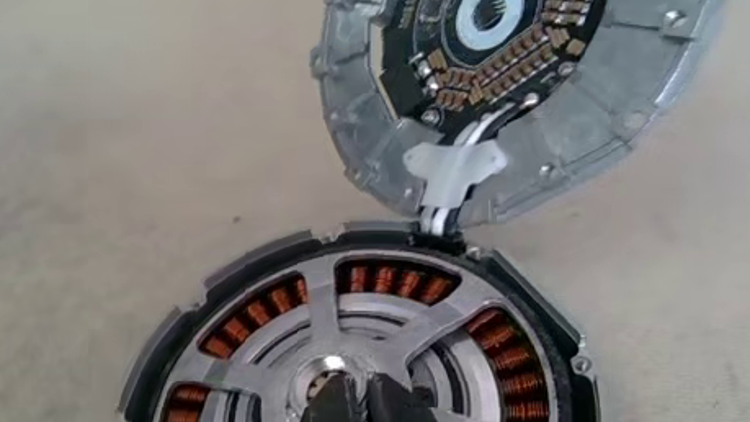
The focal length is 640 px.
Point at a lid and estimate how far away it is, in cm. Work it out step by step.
Position in the image: (499, 56)
Edge pixels: (312, 71), (693, 71)
Size in the image = 693 - 312 = 381 px
Physical size: about 7.5 cm
Depth = focal length * physical size / size in the image = 640 * 7.5 / 381 = 12.6 cm
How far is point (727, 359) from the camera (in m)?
0.130
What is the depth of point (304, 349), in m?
0.115
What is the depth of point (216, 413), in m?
0.117
